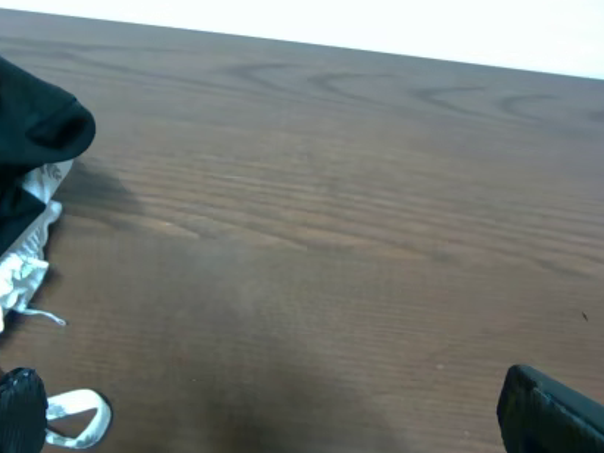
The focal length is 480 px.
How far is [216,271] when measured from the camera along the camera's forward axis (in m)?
0.302

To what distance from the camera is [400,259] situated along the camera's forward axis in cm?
33.6

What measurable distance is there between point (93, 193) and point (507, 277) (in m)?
0.298

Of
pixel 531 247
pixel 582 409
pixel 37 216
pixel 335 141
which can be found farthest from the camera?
pixel 335 141

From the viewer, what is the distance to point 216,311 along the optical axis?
0.919 feet

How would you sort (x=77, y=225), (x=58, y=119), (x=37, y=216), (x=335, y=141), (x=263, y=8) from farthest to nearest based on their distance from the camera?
(x=263, y=8), (x=335, y=141), (x=77, y=225), (x=37, y=216), (x=58, y=119)

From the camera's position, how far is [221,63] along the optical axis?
0.512 metres

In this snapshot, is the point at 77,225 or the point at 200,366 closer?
the point at 200,366

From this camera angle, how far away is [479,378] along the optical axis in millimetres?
276

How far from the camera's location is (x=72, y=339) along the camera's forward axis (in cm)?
25.1

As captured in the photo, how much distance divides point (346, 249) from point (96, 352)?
0.173 metres

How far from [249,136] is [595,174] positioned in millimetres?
319

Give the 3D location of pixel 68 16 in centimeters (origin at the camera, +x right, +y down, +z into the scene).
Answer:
(-28.4, -25.4, 55.2)

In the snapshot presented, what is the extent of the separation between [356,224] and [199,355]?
15.4 centimetres

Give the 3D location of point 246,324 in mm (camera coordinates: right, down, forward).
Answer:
(-33, 57, 277)

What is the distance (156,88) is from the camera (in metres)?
0.456

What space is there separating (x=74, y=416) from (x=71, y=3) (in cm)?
51.6

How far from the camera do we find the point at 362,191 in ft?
1.259

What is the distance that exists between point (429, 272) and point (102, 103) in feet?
1.044

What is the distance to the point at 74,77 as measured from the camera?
0.450 metres

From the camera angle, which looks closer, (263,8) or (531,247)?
(531,247)

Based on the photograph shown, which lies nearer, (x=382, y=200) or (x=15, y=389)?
(x=15, y=389)

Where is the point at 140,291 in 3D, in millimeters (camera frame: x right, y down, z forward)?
(-98, 39, 281)
